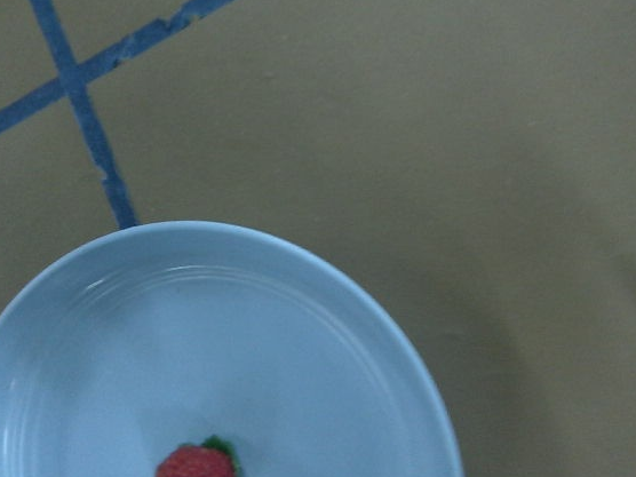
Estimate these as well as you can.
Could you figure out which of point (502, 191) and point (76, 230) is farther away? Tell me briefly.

Point (76, 230) is more distant.

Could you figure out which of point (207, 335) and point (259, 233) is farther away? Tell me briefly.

Point (207, 335) is more distant.

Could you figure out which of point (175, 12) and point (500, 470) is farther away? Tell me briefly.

Point (175, 12) is more distant.

